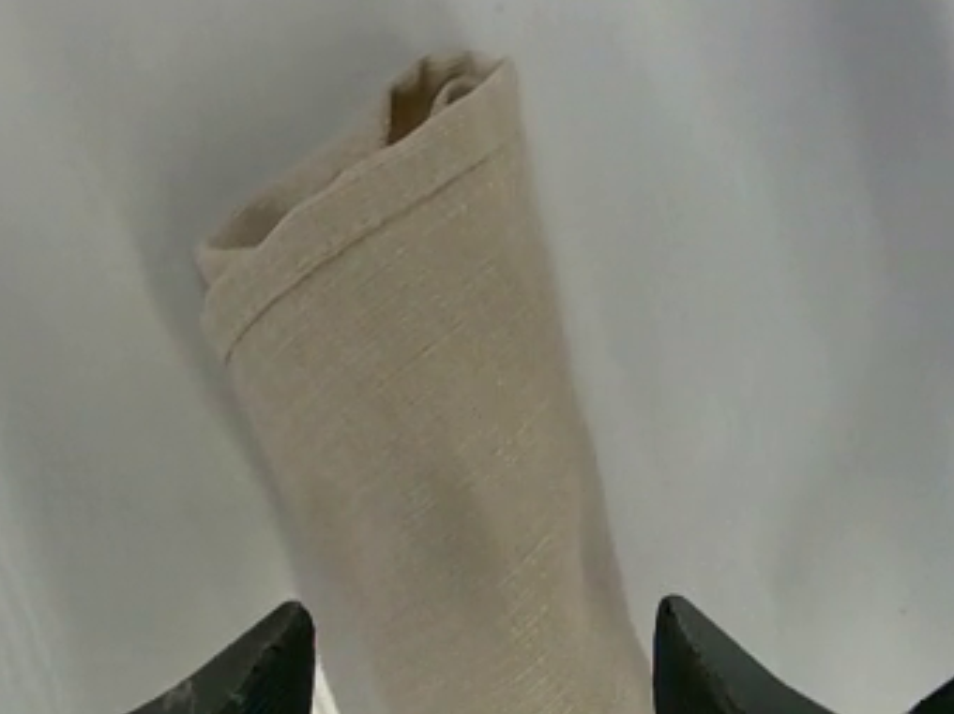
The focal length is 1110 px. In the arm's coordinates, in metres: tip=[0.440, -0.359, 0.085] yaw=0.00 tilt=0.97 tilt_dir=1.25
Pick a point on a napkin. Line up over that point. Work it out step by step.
Napkin: pixel (415, 445)
Spot straight below the gripper: (359, 591)
Offset right in the image ≈ 0.006 m
Offset up in the image ≈ 0.025 m
Image right, in the arm's axes = (cos(yaw), sin(yaw)) = (cos(0.00), sin(0.00)) = (1.000, 0.000)
Image up, in the arm's axes = (-sin(yaw), cos(yaw)) = (0.000, 1.000)
Move = offset right * image right + offset up * image up = 0.006 * (1.000, 0.000) + 0.025 * (0.000, 1.000) = (0.006, 0.025) m
Target = tip + move = (0.440, -0.359) + (0.006, 0.025) = (0.446, -0.334) m
Length of the move = sqrt(0.006^2 + 0.025^2) = 0.026 m
Lined up to begin with (within 0.02 m)? 0.026 >= 0.02, so no
